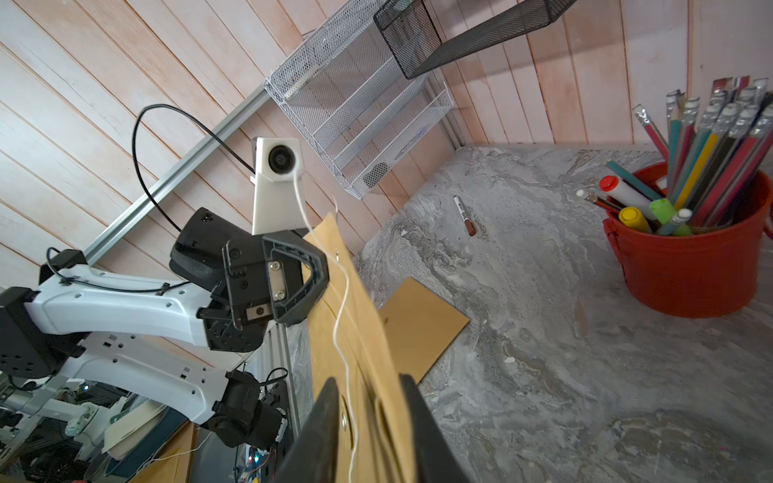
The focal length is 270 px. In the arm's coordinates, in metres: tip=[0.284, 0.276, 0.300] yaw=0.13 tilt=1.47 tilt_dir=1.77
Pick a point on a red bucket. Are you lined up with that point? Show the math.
Red bucket: at (691, 277)
Going straight down, the gripper lands: below the image
Offset right in the image ≈ 0.192 m
Offset up in the image ≈ 0.134 m
Image right, in the arm's axes = (cos(yaw), sin(yaw)) = (cos(0.13), sin(0.13)) = (0.992, 0.130)
Image up, in the arm's axes = (-sin(yaw), cos(yaw)) = (-0.130, 0.992)
Move = offset right · image right + offset up · image up = 0.192 · (0.992, 0.130) + 0.134 · (-0.130, 0.992) = (0.173, 0.158) m
Target = tip + move = (0.284, 0.276) + (0.173, 0.158) = (0.457, 0.434) m
Distance to move = √(0.173² + 0.158²) = 0.234 m
Lined up (within 0.02 m)? 0.234 ≥ 0.02, so no
